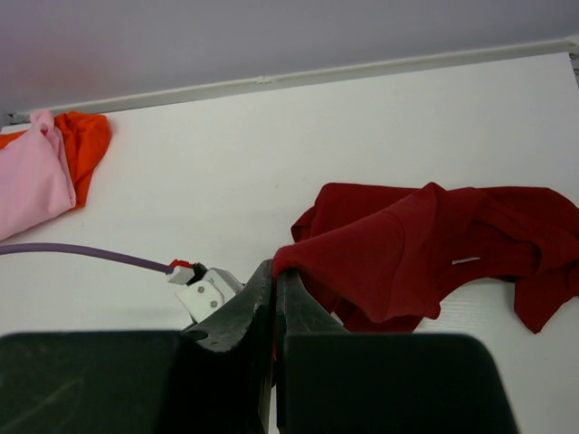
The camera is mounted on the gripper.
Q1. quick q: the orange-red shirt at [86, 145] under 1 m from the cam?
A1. yep

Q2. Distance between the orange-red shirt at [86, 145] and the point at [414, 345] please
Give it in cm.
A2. Estimated: 75.6 cm.

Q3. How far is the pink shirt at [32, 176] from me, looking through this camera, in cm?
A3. About 61.9 cm.

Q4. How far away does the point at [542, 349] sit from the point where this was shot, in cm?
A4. 41.9 cm, roughly.

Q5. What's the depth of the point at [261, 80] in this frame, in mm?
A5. Approximately 661 mm.

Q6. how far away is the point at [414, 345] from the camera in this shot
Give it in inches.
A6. Estimated at 1.3 in.

